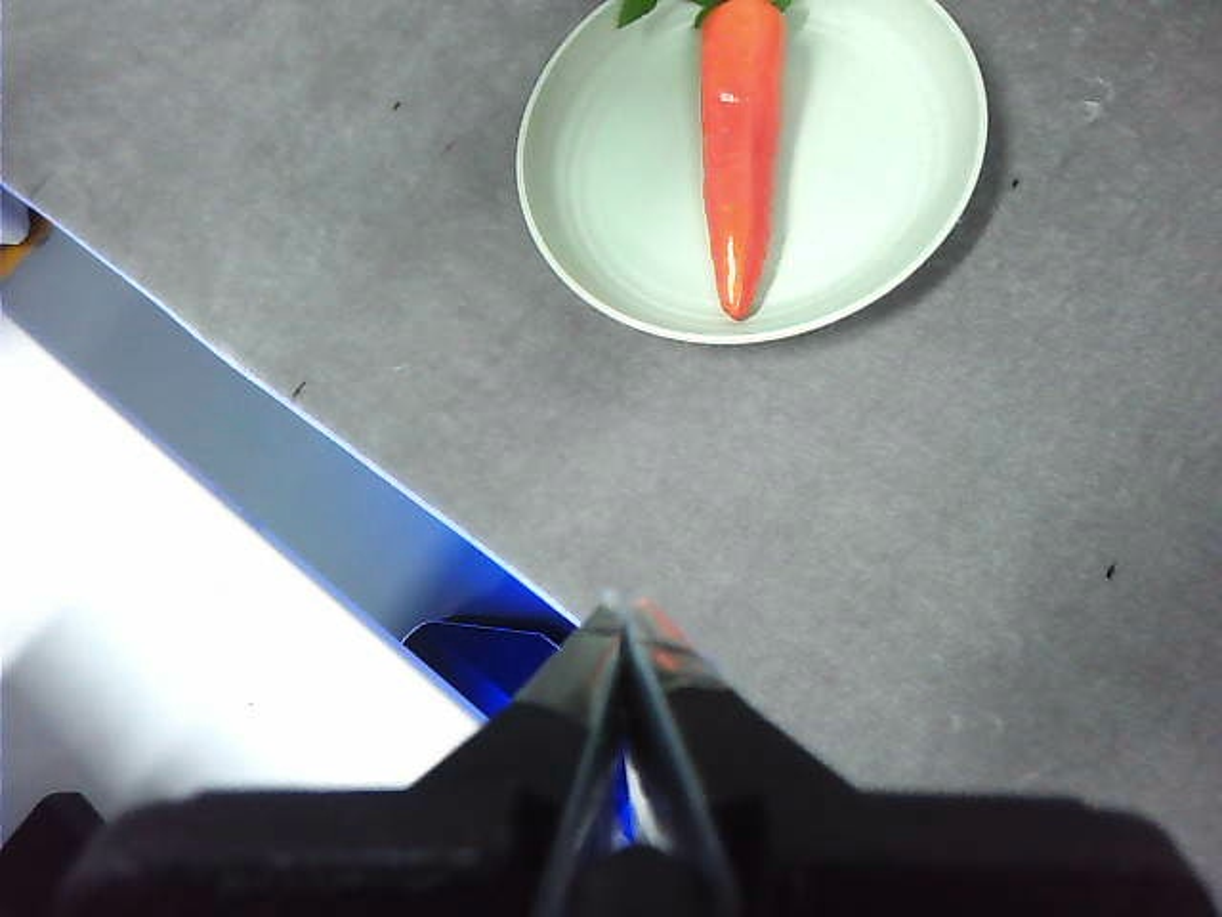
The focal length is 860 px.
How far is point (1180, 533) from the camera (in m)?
0.307
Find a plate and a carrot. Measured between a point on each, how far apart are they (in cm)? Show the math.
Plate: at (860, 172), depth ≈ 37.3 cm
Carrot: at (743, 142), depth ≈ 35.6 cm
Gap in the image plane ≈ 5.3 cm
Depth gap = 37.3 - 35.6 = 1.7 cm
Distance = sqrt(gap in the image plane^2 + depth gap^2) = sqrt(5.3^2 + 1.7^2) = 5.6 cm
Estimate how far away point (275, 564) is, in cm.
44.0
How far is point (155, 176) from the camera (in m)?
0.457
